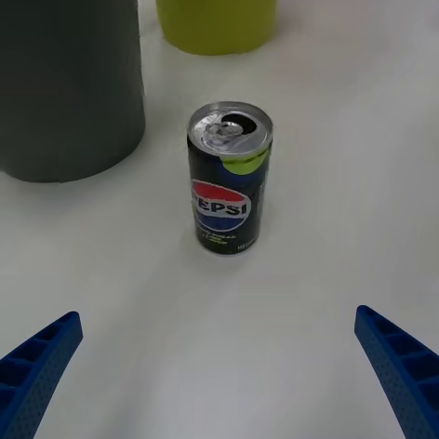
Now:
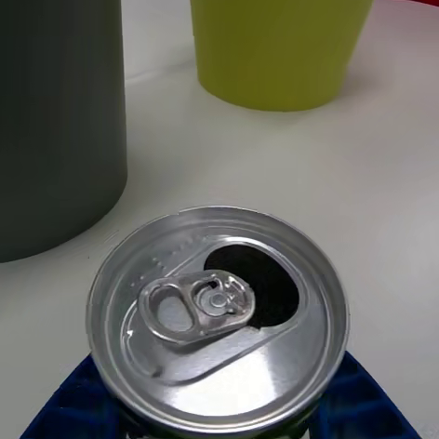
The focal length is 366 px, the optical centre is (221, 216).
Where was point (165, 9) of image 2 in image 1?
out of view
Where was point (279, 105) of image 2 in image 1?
[230, 49]
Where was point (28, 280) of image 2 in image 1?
[112, 181]
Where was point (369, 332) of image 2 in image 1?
[310, 171]
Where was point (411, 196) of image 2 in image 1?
[326, 98]
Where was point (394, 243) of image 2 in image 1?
[319, 126]
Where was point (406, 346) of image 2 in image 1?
[329, 174]
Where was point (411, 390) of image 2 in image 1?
[333, 191]
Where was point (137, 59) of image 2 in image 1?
hidden
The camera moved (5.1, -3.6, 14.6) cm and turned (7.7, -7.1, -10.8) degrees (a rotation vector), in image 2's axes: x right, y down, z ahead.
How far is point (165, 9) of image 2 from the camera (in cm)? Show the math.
In image 1: out of view, so can't triangulate
Depth by eye: about 58.7 cm
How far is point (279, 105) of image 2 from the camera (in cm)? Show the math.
In image 1: (230, 49)
Lens distortion: small
Without the rotation = (230, 49) rotated by (-7.7, 7.1, 10.8) degrees = (300, 112)
Disparity in x = 300 - 279 = 21 px
Pixels from centre = 300 - 221 = 79 px
Depth = (focal length * move right - pixels from centre * move ahead) / disparity = (366 * 5.1 - 79 * 14.6) / 21 = (1866.6 - 1153.4) / 21 = 713.2 / 21 = 34.0 cm
